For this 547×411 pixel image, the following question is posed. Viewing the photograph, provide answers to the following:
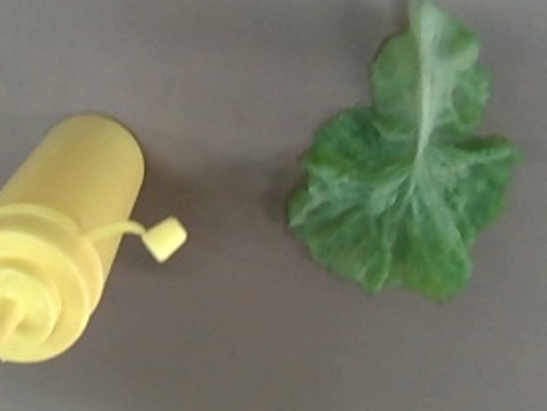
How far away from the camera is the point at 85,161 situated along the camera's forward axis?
14.79 inches

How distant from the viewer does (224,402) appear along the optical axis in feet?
1.691

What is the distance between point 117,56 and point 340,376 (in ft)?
0.813

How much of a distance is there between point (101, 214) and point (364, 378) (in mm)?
238

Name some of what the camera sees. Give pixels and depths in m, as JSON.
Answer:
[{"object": "green lettuce leaf", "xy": [403, 180], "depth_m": 0.433}, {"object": "yellow squeeze bottle", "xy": [46, 238], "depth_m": 0.295}]

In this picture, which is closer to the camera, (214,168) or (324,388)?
(214,168)

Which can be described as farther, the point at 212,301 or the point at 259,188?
the point at 212,301

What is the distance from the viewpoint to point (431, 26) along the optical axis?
0.389 m

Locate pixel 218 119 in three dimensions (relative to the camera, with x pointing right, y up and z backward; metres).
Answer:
(-0.033, 0.049, -0.438)

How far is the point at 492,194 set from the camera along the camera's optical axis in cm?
45.1

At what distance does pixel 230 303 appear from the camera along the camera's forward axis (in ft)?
1.592

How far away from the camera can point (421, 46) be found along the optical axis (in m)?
0.389

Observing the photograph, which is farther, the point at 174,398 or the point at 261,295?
the point at 174,398

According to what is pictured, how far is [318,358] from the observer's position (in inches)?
19.71

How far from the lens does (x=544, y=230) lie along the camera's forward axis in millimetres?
464

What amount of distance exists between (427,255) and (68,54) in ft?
0.771

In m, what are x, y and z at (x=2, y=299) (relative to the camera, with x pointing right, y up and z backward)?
(-0.106, -0.037, -0.290)

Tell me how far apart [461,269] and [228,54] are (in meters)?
0.178
